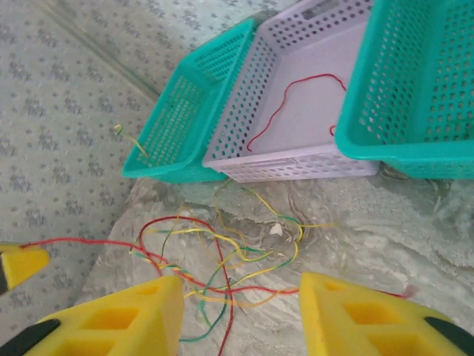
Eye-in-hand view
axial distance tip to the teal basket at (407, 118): 0.26m
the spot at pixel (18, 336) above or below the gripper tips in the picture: below
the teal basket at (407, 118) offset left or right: 0.20m right
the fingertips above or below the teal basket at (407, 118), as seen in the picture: below
